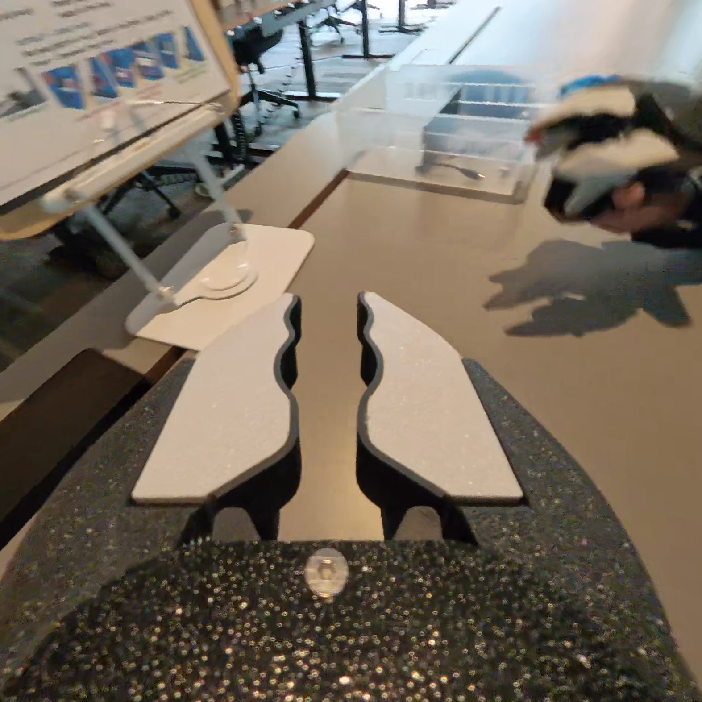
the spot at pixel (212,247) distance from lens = 48.2 cm.
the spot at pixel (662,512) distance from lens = 26.8 cm.
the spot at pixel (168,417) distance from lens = 7.6 cm.
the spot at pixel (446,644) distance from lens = 4.6 cm.
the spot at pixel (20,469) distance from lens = 30.7 cm.
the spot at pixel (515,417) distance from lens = 8.1 cm.
